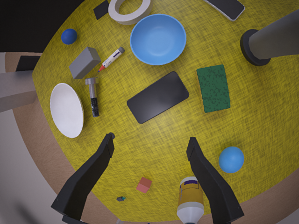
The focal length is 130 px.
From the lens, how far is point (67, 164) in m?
1.84

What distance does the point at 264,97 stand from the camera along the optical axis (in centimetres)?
21.6

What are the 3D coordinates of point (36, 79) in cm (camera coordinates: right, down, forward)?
(-53.8, -15.2, 40.7)

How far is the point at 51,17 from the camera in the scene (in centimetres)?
34.1

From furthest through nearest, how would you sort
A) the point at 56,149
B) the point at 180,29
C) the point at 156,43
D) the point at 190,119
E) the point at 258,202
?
the point at 56,149
the point at 258,202
the point at 190,119
the point at 156,43
the point at 180,29

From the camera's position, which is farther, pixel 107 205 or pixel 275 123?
pixel 107 205

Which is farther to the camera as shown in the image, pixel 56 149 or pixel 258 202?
pixel 56 149

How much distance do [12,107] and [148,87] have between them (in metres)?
2.57

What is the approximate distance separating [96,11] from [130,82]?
25.9 centimetres

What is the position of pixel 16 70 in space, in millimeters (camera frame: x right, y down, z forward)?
(-2224, -710, 1154)

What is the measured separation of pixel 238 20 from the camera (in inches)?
7.42

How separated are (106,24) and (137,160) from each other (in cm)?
40.0

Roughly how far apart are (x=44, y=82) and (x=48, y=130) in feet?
6.63

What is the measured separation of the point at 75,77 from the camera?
297 millimetres

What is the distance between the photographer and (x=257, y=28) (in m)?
0.18

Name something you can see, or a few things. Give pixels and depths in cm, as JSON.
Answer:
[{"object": "bottle", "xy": [190, 201], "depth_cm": 23.3}, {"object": "ball", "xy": [231, 159], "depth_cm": 22.0}, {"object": "bolt", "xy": [93, 95], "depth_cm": 30.3}, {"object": "coin", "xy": [113, 135], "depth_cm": 34.5}, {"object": "sponge", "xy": [213, 88], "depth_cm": 21.9}, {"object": "phone", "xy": [158, 98], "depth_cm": 28.0}]

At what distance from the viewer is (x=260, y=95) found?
0.22m

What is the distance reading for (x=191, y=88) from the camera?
10.41 inches
